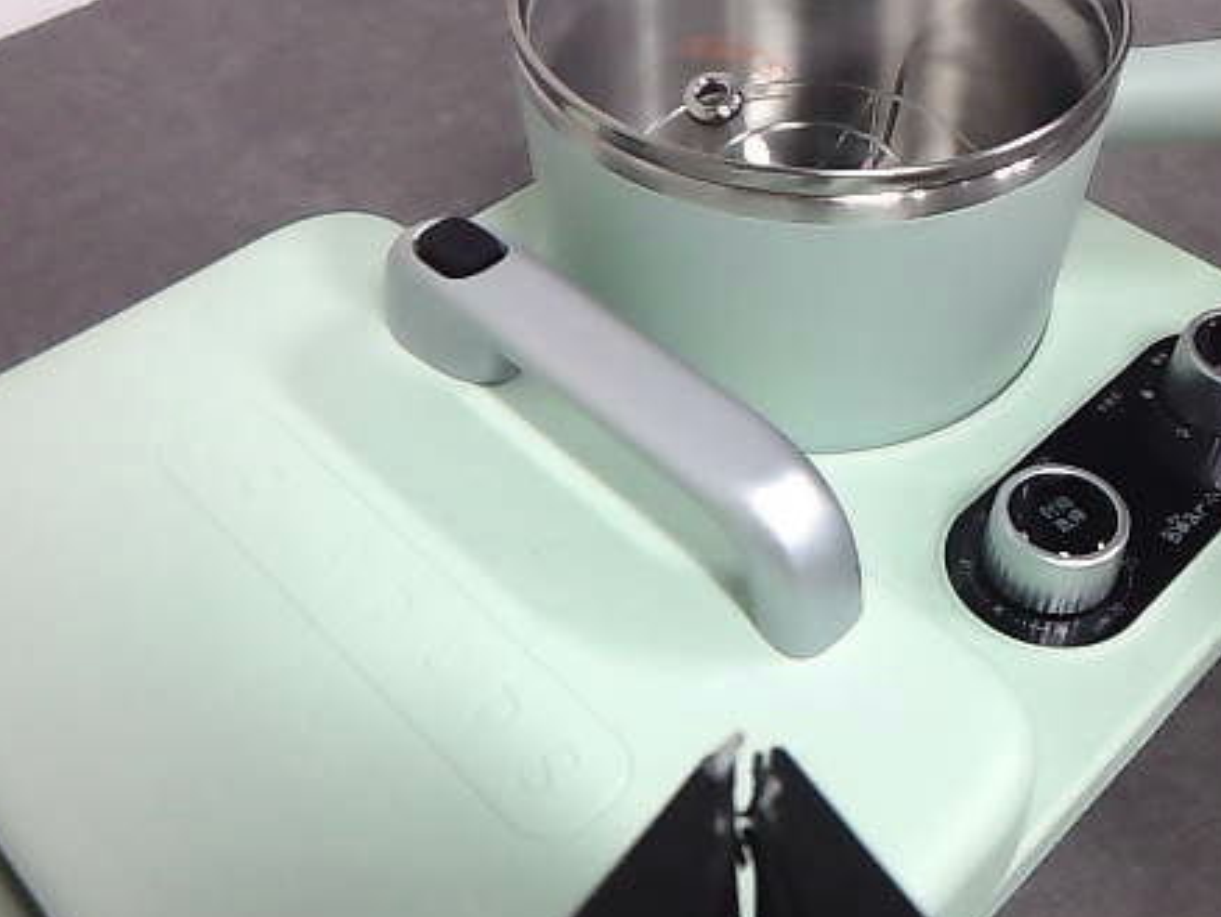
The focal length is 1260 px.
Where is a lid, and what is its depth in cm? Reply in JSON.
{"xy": [776, 40], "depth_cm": 32.1}
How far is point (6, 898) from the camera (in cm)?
25.2
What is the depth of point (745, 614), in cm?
27.5
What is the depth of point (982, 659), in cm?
30.3
